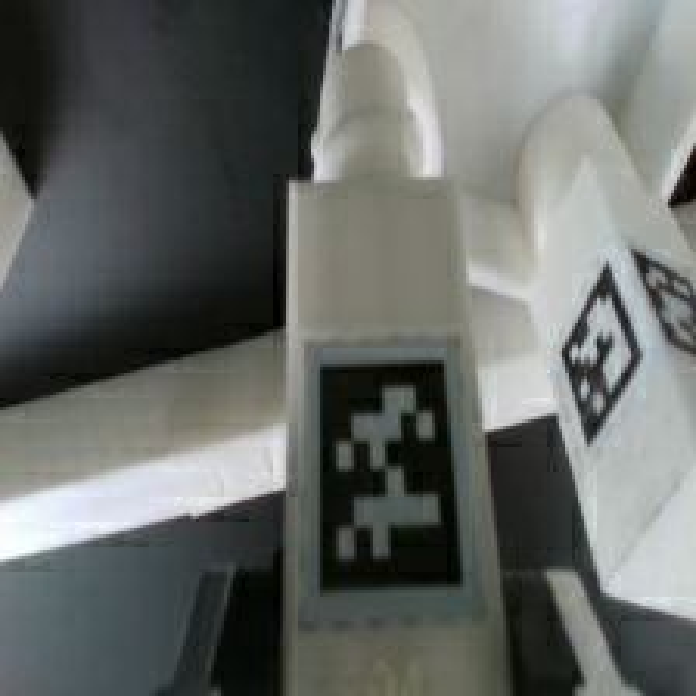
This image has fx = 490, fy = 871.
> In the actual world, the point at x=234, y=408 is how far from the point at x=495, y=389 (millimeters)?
96mm
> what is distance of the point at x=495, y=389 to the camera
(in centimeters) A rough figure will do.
17cm
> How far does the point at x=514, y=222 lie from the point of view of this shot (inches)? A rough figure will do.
6in
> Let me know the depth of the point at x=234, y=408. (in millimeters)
186mm
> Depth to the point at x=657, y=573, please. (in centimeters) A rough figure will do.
11cm
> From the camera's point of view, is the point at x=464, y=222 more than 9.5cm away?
yes
